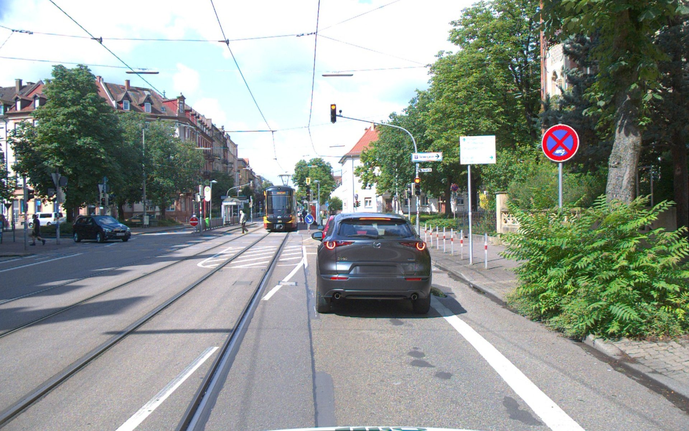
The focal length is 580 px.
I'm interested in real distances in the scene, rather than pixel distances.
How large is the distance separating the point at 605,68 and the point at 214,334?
21.8ft

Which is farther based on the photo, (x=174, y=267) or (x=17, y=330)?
(x=174, y=267)

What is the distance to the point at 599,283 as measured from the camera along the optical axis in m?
7.30

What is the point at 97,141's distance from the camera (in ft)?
156

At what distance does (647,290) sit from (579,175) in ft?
29.8

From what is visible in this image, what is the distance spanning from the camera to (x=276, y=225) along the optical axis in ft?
145

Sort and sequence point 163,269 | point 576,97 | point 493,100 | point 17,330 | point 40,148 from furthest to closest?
point 40,148, point 493,100, point 163,269, point 576,97, point 17,330

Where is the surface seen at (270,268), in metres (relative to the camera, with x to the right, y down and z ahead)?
(-2.23, 1.50, 16.14)

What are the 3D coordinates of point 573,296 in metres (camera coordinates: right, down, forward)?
(3.16, 1.14, 8.17)

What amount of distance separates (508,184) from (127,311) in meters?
18.3

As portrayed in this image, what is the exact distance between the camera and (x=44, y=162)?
159 feet

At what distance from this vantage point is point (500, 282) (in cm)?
1314

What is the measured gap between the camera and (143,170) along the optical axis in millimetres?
57631

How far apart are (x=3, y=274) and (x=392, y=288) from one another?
1378cm

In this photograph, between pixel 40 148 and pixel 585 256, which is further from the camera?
pixel 40 148

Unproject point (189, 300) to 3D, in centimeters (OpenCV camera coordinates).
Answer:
(-284, 148, 1026)

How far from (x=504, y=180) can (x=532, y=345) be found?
58.9 feet

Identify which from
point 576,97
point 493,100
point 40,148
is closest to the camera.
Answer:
point 576,97

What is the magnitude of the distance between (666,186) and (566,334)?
11.3 metres

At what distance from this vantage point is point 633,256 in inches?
295

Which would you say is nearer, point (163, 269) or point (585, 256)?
point (585, 256)

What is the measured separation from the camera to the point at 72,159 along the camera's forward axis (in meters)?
46.9

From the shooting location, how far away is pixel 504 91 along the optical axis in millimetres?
35622
